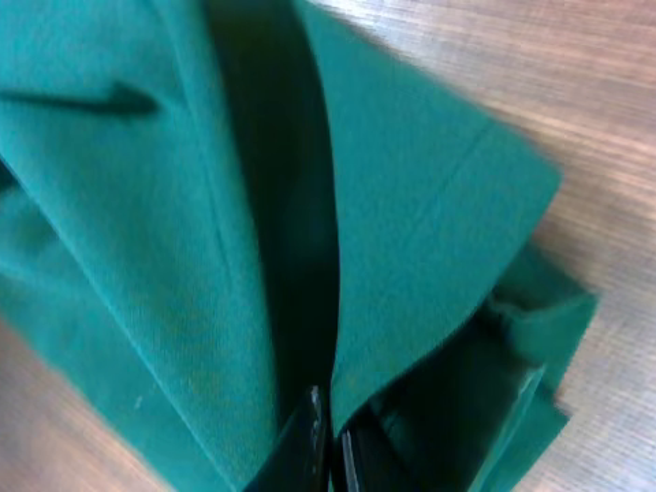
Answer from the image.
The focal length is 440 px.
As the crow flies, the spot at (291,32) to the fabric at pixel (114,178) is 3.6in.
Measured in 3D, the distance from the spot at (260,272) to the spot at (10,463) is 9.8in.
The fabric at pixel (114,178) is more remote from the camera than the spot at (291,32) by 1.2in.
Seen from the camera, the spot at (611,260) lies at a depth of 4.9in.
